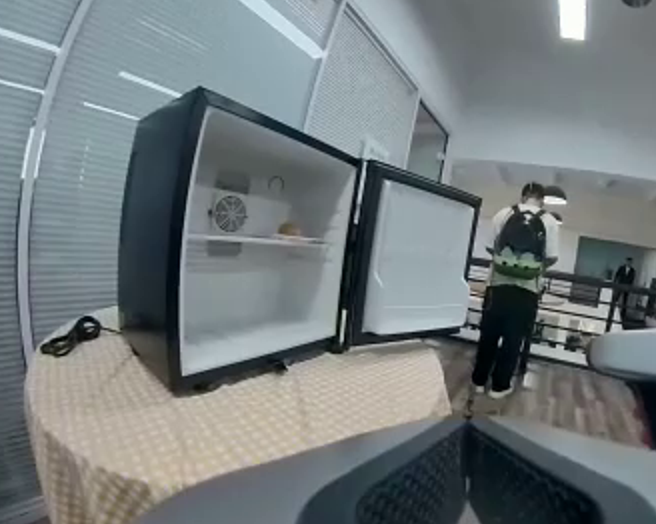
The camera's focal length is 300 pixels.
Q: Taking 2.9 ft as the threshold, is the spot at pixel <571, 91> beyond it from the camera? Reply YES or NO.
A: YES.
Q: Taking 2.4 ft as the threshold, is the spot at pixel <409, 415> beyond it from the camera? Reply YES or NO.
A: NO.
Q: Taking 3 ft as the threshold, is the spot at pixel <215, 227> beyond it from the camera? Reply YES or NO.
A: NO.
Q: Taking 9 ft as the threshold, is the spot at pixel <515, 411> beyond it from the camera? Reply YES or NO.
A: NO.
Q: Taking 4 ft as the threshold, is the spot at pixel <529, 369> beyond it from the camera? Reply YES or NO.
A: YES.
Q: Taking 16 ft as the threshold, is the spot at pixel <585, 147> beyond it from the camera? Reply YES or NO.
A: NO.
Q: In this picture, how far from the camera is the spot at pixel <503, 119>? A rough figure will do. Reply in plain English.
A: The distance from the camera to the spot at pixel <503, 119> is 9 ft.
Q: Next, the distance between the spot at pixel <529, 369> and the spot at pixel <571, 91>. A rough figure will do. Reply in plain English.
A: The Euclidean distance from the spot at pixel <529, 369> to the spot at pixel <571, 91> measures 10 ft.
